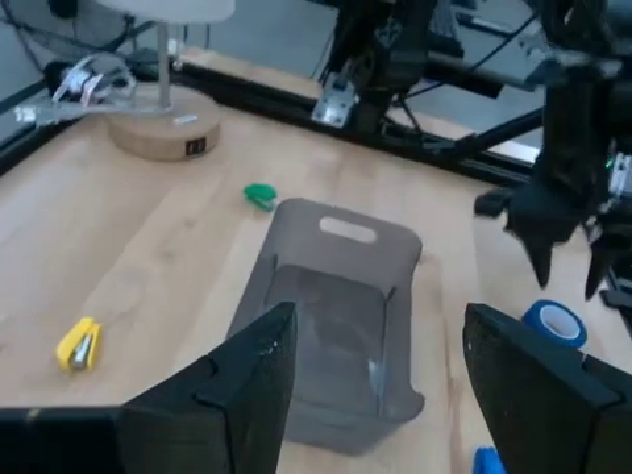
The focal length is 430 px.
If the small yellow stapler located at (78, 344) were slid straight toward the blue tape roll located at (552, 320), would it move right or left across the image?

right

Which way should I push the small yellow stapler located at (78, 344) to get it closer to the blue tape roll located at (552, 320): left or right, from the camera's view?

right

